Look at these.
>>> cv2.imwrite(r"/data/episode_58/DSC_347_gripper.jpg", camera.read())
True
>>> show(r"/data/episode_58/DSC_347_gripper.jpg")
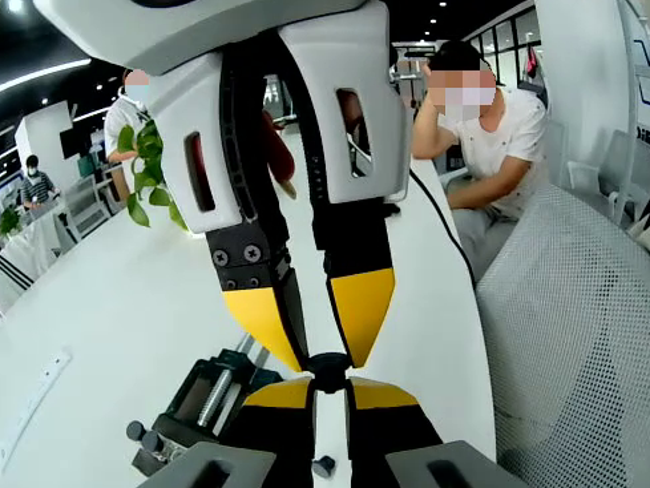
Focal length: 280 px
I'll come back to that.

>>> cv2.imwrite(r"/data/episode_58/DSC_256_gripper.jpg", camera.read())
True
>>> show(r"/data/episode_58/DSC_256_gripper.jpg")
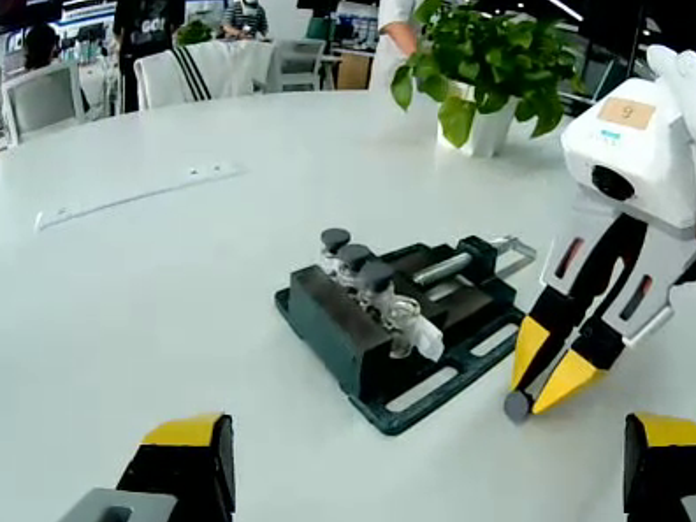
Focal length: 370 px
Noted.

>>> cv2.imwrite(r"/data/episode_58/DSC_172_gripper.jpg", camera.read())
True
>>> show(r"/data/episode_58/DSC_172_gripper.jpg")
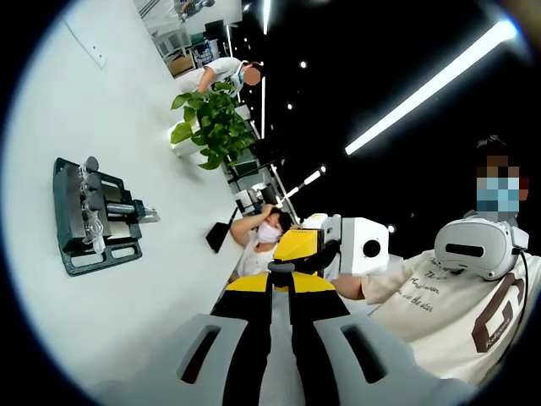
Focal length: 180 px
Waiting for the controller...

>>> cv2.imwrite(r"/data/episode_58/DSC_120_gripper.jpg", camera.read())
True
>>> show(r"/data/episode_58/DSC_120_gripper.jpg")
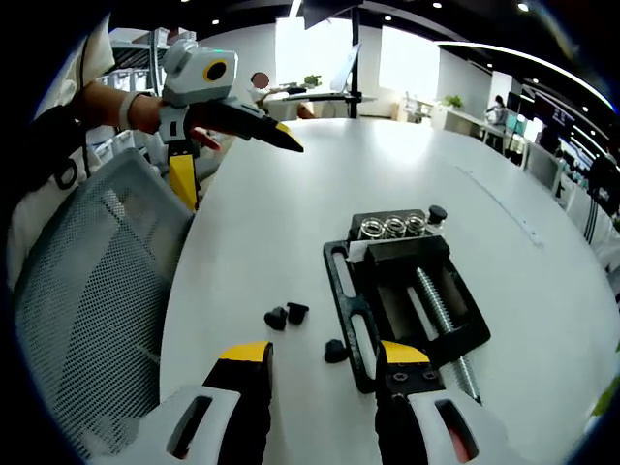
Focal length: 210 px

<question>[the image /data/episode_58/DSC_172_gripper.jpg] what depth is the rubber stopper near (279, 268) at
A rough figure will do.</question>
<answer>I'd say 4 inches.</answer>
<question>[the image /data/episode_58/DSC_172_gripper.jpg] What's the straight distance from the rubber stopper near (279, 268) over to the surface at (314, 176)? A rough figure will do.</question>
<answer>It comes to 196 inches.</answer>
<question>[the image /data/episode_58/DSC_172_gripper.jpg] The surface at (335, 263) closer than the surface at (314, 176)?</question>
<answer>yes</answer>
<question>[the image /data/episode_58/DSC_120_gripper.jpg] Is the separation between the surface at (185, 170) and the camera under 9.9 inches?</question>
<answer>yes</answer>
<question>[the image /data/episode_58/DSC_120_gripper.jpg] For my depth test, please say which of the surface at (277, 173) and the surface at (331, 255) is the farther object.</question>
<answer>The surface at (277, 173), I'd say.</answer>
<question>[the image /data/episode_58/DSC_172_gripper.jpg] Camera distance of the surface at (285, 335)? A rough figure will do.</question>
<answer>Roughly 11 inches from the viewpoint.</answer>
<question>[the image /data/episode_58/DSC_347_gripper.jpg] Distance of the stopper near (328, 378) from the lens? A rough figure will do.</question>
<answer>Maybe 4 inches.</answer>
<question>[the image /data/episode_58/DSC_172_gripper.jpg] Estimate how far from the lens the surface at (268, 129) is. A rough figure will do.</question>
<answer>Maybe 238 inches.</answer>
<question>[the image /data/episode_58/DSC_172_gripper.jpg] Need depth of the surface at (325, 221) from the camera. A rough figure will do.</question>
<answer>Depth: 7 inches.</answer>
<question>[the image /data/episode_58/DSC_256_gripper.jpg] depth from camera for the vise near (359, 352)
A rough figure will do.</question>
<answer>Approximately 7 inches.</answer>
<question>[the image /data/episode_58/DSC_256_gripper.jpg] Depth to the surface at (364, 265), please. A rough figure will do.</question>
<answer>Depth: 8 inches.</answer>
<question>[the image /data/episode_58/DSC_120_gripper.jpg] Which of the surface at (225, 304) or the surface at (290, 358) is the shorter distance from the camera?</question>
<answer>The surface at (290, 358), by the look of it.</answer>
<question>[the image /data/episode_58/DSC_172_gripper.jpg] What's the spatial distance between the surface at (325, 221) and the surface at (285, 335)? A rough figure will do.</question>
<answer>The distance is about 11 inches.</answer>
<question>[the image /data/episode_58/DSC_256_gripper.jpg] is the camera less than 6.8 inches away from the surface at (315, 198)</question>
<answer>no</answer>
